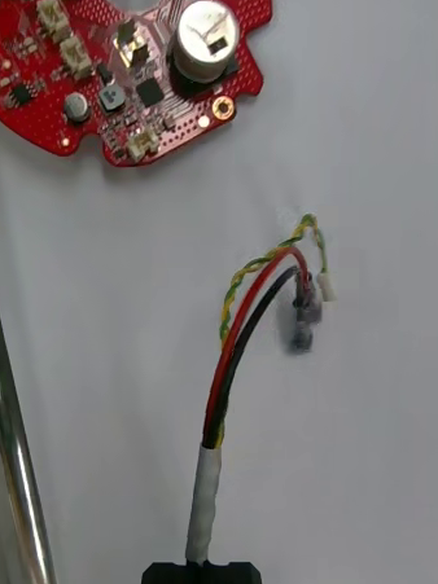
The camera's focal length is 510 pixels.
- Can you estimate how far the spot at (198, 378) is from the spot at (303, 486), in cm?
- roughly 5.3 cm
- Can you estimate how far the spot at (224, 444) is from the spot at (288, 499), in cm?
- roughly 3.0 cm
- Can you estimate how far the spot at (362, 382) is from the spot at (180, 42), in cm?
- roughly 11.5 cm
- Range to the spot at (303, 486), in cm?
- roughly 17.4 cm
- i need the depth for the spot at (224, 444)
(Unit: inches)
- roughly 6.7 in
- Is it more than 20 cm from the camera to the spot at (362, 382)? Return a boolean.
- false
